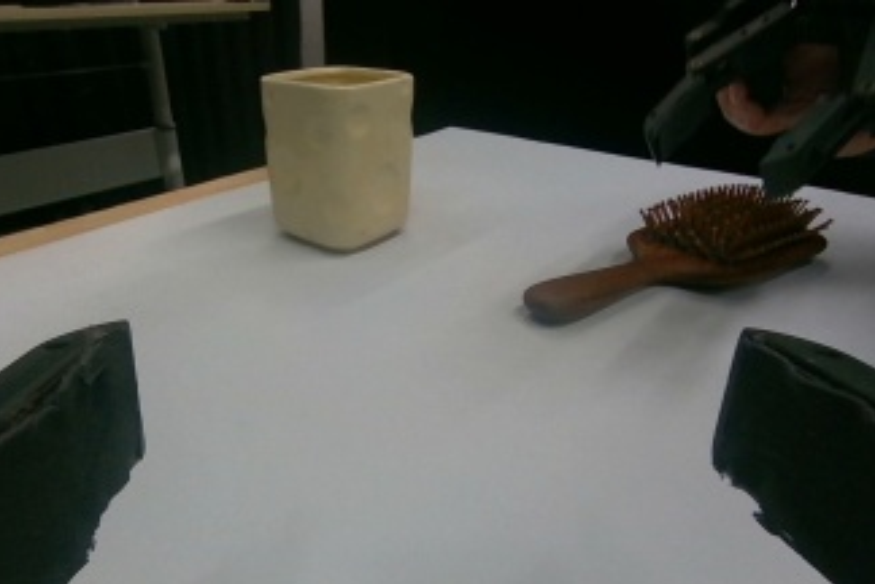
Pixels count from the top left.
> Which way could the brown wooden hairbrush at (679, 258) slide in the image and risk hitting the cup at (338, 155), right or left?
Left.
> Would sliding the cup at (338, 155) a little leftward in the image bring it nearer to the brown wooden hairbrush at (679, 258)?
No.
